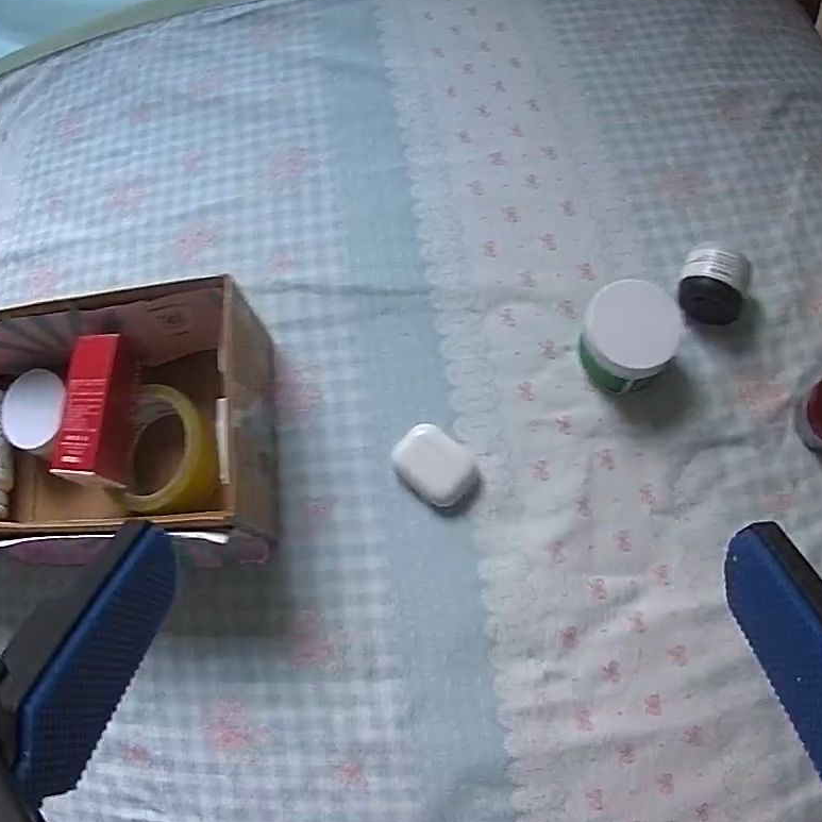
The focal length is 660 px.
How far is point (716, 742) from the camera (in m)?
0.35
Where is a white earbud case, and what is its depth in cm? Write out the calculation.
Pixel: (435, 466)
Opposite edges: (403, 437), (466, 493)
Size in pixels = sqrt((466 - 403)**2 + (493 - 437)**2) = 84 px
Real size ~ 5.9 cm
Distance = focal length * real size / size in pixels = 660 * 5.9 / 84 = 46.4 cm
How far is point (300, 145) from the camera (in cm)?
57.6
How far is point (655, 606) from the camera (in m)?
0.40
